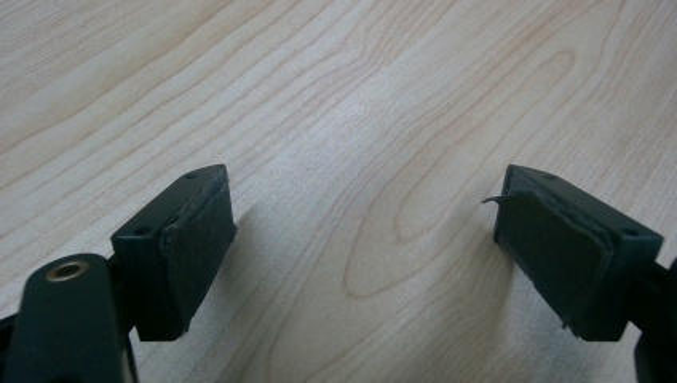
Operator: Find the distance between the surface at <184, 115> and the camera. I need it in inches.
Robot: ~4.7 in
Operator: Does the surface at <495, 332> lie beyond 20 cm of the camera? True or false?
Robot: false
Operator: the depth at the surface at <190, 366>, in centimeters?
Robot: ~10.0 cm
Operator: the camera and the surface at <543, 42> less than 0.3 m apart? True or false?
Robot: true
